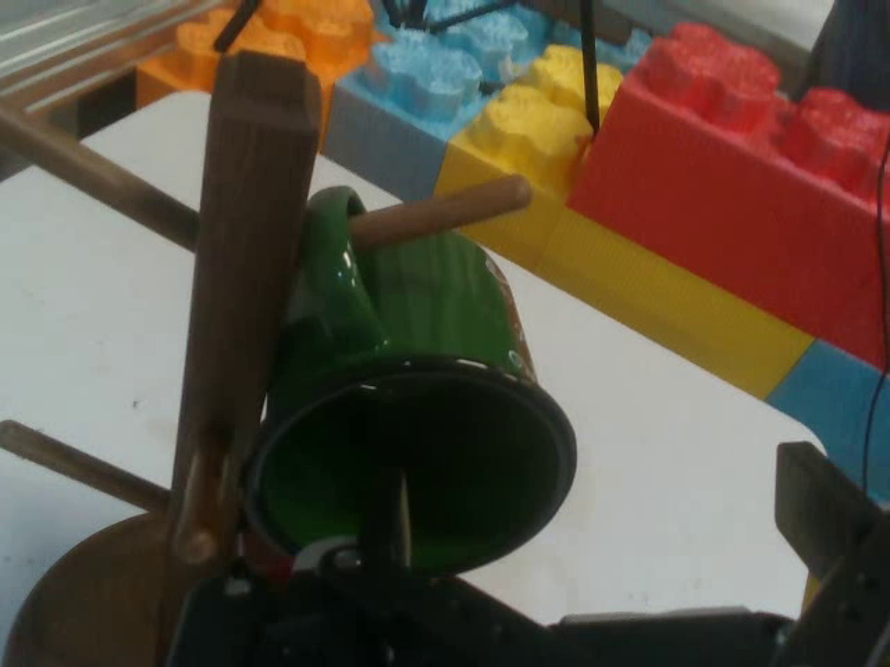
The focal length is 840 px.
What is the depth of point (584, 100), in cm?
105.3
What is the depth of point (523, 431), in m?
0.25
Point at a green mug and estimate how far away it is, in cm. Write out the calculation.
Position in the image: (403, 364)
Edges: (277, 361), (569, 425)
Size in the image = √((569 − 277)² + (425 − 361)²) = 299 px
Physical size ≈ 7.9 cm
Depth = focal length × physical size ÷ size in the image = 840 × 7.9 ÷ 299 = 22.2 cm
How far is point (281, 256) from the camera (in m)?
0.20
